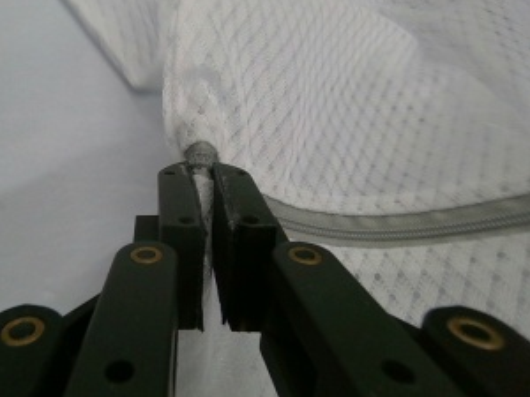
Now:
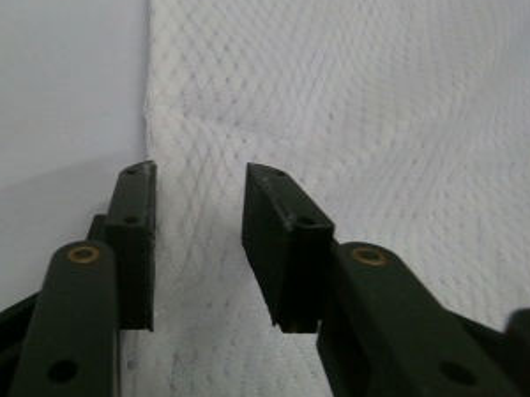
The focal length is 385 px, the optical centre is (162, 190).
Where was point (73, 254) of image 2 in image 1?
on the gripper
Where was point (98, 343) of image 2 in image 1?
on the gripper
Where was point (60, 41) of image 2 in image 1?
out of view
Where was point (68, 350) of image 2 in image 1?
on the gripper
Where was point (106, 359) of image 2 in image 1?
on the gripper
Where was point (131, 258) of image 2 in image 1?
on the gripper
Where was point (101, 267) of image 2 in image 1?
on the gripper
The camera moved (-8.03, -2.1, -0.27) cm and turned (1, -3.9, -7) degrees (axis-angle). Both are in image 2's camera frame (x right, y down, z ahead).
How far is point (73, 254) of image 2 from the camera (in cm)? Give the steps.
Match in image 1: it moves with the camera, so can't triangulate
Depth by eye ≈ 7.1 cm
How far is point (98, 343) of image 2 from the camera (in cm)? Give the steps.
Match in image 1: it moves with the camera, so can't triangulate
Depth by eye ≈ 5.3 cm
